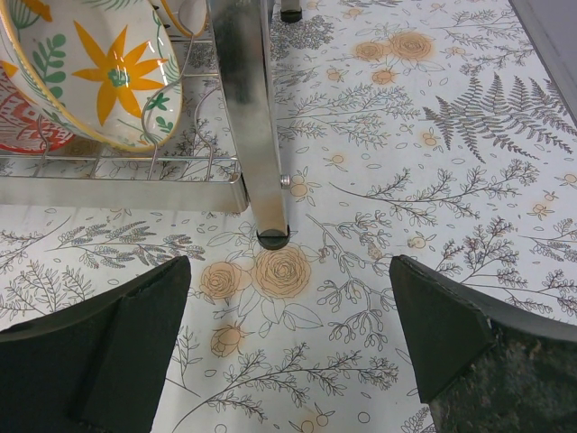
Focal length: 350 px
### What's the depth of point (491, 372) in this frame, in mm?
76

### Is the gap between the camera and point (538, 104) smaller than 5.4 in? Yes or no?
No

